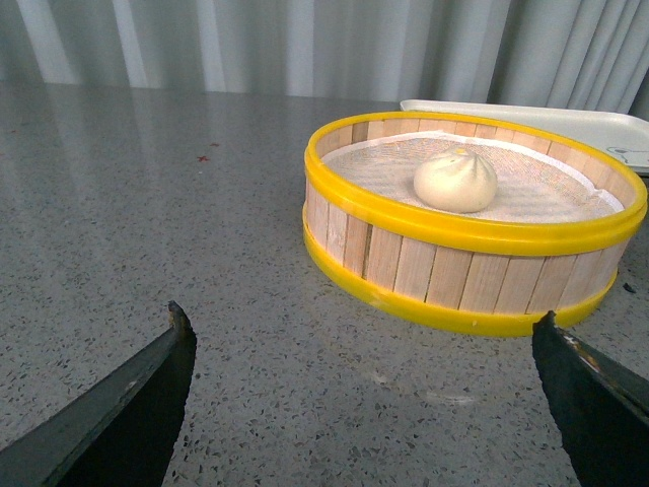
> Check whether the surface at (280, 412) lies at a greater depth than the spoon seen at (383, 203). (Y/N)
I can't tell, because I don't see any spoon.
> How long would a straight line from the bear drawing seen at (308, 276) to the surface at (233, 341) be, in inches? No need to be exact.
I don't see a bear drawing.
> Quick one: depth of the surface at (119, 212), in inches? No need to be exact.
12 in
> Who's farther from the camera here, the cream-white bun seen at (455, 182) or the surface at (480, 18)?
the surface at (480, 18)
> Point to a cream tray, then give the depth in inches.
(608, 126), 25 in
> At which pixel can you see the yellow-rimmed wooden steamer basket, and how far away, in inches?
(446, 275), 8 in
